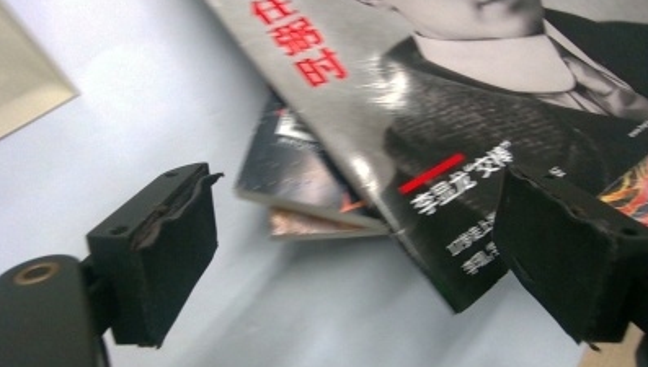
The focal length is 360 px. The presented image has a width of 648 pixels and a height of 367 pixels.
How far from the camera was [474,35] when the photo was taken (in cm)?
16.4

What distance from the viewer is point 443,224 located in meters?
0.12

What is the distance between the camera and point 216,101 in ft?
0.59

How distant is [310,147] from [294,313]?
65 mm

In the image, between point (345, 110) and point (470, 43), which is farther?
point (470, 43)

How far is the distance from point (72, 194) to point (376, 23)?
6.01 inches

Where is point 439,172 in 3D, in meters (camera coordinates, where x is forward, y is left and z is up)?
(0.132, -0.044, 0.004)

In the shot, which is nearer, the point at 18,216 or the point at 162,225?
the point at 162,225

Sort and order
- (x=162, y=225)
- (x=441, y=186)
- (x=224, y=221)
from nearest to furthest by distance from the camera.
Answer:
(x=162, y=225)
(x=441, y=186)
(x=224, y=221)

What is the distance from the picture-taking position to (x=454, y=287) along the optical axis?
0.402ft

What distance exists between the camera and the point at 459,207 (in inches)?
5.02

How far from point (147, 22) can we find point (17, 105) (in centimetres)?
7.7

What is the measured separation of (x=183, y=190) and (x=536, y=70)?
6.21 inches

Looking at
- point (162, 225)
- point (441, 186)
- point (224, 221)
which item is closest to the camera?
point (162, 225)

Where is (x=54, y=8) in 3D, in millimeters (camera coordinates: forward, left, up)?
(200, 150, 97)

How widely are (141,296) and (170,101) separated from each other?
0.434 feet

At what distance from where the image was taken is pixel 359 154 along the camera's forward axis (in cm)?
13.3

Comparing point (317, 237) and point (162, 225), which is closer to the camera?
point (162, 225)

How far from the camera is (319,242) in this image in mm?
150

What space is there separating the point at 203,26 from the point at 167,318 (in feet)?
0.57

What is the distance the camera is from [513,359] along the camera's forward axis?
13.4 centimetres

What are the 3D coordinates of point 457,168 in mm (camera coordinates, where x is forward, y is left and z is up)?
(133, -51, 6)

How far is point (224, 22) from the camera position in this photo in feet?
0.51
